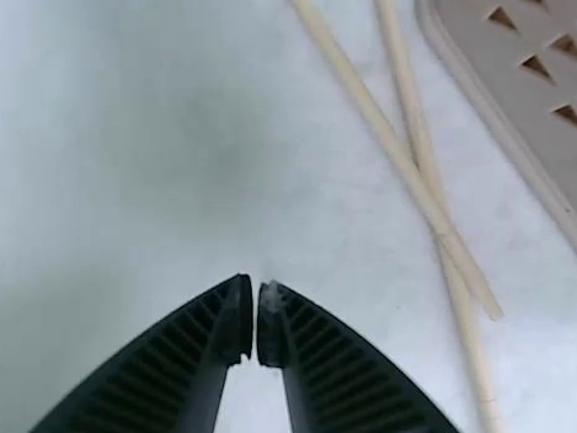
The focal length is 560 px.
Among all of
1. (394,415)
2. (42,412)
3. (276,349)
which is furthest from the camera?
(42,412)

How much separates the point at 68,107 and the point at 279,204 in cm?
7.5

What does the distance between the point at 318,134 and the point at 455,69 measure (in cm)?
4.7

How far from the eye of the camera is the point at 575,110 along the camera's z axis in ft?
0.444

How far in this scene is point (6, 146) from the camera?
17.6cm

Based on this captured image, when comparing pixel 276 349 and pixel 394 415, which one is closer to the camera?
pixel 394 415

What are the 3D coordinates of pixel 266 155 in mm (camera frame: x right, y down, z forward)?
(-7, -20, 182)

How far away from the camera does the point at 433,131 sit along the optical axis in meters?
0.186

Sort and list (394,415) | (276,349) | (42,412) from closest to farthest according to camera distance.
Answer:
1. (394,415)
2. (276,349)
3. (42,412)

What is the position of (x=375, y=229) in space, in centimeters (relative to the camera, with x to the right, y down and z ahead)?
(2.8, 0.4, 18.2)

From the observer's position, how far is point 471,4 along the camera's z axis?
147mm

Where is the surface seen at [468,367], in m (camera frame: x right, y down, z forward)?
(0.057, 0.048, 0.181)

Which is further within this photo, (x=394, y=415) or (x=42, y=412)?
(x=42, y=412)

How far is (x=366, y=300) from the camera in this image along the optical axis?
18.0 cm

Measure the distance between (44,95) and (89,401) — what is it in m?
0.121

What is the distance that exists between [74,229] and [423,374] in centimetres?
12.0

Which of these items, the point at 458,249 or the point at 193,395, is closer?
the point at 193,395

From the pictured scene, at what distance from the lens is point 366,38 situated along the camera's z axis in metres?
0.188

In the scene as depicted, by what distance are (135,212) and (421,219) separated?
0.092m

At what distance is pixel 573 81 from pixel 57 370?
0.163m

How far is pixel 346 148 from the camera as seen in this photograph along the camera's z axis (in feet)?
0.603

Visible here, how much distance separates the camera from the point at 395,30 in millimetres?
185

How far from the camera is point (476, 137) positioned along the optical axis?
0.185m
